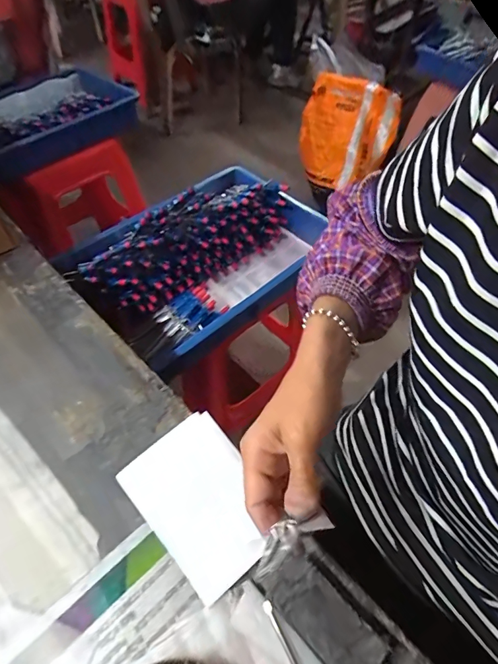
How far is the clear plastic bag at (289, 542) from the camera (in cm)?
23.8
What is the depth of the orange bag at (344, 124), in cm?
140.3
